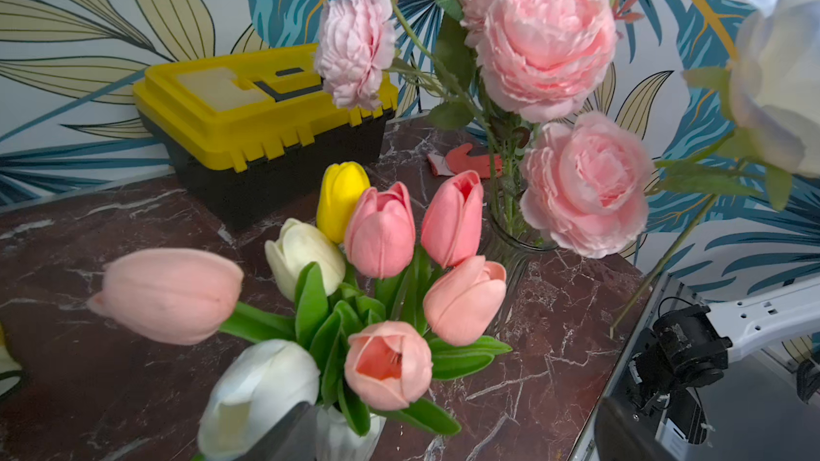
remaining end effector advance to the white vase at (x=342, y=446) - 9.1 cm
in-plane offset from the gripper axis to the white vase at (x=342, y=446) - Left by 8.7 cm, then down by 16.7 cm
